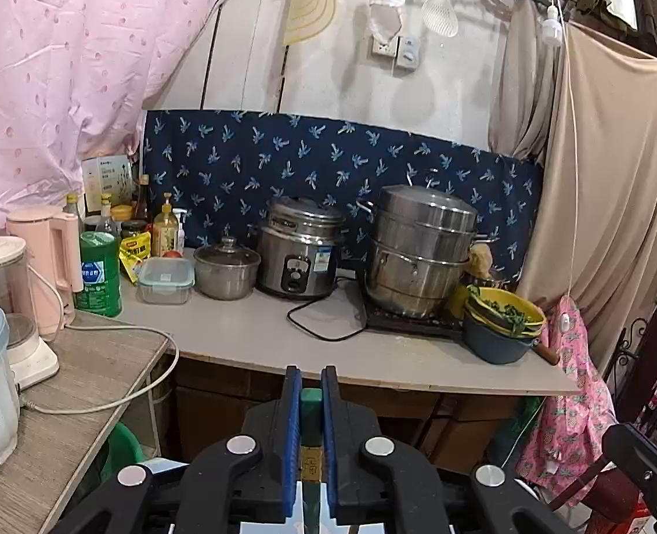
Input: Can you tell how far the spot at pixel (473, 457) is from the camera, in m? Reply in plain English.
Output: That's 1.003 m.
Input: Can you tell how far the spot at pixel (260, 476) is from the camera, in m? Reply in plain English.
Output: That's 0.071 m.
Input: Can you tell how far the spot at pixel (189, 294) is from the camera, in m? Reply in plain English.
Output: That's 0.900 m.
